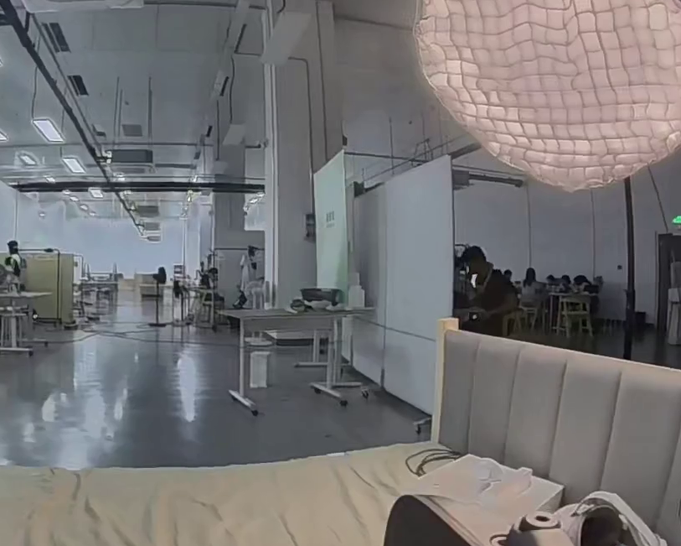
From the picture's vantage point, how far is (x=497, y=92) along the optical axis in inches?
51.56

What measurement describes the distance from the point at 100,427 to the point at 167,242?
15.902 ft

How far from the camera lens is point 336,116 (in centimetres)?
665.8

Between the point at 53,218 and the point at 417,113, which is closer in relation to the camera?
the point at 53,218

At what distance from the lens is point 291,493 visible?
3.470 ft

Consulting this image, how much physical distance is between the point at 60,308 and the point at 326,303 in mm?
4414

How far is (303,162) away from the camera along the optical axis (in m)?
6.484

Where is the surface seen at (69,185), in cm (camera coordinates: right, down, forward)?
(-408.5, -139.8, 637.9)

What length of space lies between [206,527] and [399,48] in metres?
8.098

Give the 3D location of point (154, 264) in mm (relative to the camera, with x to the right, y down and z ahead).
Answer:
(-2887, -140, 7045)

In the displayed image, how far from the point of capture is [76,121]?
6517mm

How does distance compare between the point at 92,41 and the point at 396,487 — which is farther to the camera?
the point at 92,41

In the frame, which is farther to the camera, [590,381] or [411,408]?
[411,408]

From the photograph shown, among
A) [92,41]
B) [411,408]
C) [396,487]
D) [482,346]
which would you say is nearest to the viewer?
[396,487]

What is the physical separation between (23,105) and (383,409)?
23.121ft

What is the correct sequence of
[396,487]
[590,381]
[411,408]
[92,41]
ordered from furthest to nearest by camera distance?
[92,41] > [411,408] > [396,487] > [590,381]

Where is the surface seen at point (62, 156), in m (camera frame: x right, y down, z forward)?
(-4.404, -1.975, 6.643)

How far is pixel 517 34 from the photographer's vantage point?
1147 mm

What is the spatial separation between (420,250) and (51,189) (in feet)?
18.868

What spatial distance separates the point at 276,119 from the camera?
20.927ft

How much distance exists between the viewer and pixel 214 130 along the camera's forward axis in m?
7.790

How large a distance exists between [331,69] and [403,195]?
3.763 metres

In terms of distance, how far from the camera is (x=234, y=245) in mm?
7259
